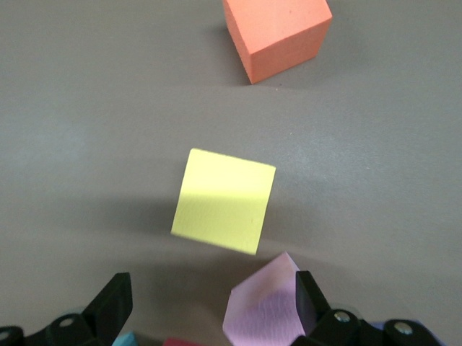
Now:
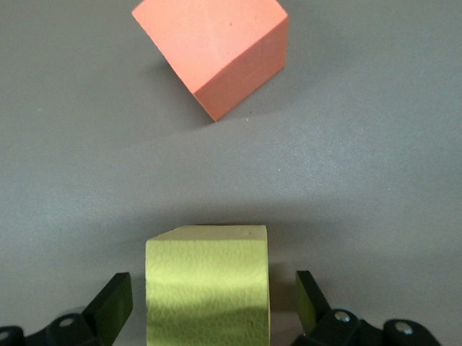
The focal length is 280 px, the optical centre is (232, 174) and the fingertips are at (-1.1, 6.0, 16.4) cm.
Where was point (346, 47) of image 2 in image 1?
[366, 54]
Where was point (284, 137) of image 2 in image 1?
[300, 109]
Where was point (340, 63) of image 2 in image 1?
[358, 65]
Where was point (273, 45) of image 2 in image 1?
[314, 36]
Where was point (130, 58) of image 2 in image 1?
[196, 15]
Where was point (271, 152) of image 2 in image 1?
[288, 119]
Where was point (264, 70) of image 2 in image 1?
[301, 54]
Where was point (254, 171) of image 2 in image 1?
[271, 129]
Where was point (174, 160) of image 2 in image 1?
[211, 106]
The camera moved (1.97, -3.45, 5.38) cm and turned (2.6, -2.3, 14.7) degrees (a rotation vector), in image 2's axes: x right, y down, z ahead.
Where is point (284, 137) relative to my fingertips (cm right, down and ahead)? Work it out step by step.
Match in image 1: (300, 109)
Lens distortion: small
With the camera's turn undone = (300, 109) rotated by (-2.6, 2.3, -14.7) degrees = (294, 105)
Shift in y = 105 - 137 = -32 px
Pixels from centre = 105 - 174 = -69 px
Depth = (focal length * move down - pixels from centre * move ahead) / shift = (280 * (-3.45) - (-69) * 5.38) / (-32) = (-966 - (-371.22)) / (-32) = -594.78 / (-32) = 18.6 cm
Right of the camera = (x - centre x) * depth / focal length = (284 - 232) * 18.6 / 280 = 3.5 cm
Down from the camera = (y - centre y) * depth / focal length = (137 - 174) * 18.6 / 280 = -2.5 cm
From the fingertips = (right, down, depth) - fingertips = (3.5, -2.5, 18.6) - (-1.1, 6.0, 16.4) = (4.6, -8.5, 2.2) cm
Is that point where the fingertips would close? no
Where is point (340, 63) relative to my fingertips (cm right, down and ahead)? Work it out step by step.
Match in image 1: (358, 65)
Lens distortion: small
With the camera's turn undone = (358, 65) rotated by (-2.6, 2.3, -14.7) degrees = (339, 48)
Shift in y = 48 - 63 = -15 px
Pixels from centre = 48 - 174 = -126 px
Depth = (focal length * move down - pixels from centre * move ahead) / shift = (280 * (-3.45) - (-126) * 5.38) / (-15) = (-966 - (-677.88)) / (-15) = -288.12 / (-15) = 19.2 cm
Right of the camera = (x - centre x) * depth / focal length = (340 - 232) * 19.2 / 280 = 7.4 cm
Down from the camera = (y - centre y) * depth / focal length = (63 - 174) * 19.2 / 280 = -7.6 cm
From the fingertips = (right, down, depth) - fingertips = (7.4, -7.6, 19.2) - (-1.1, 6.0, 16.4) = (8.5, -13.6, 2.8) cm
Is that point where the fingertips would close? no
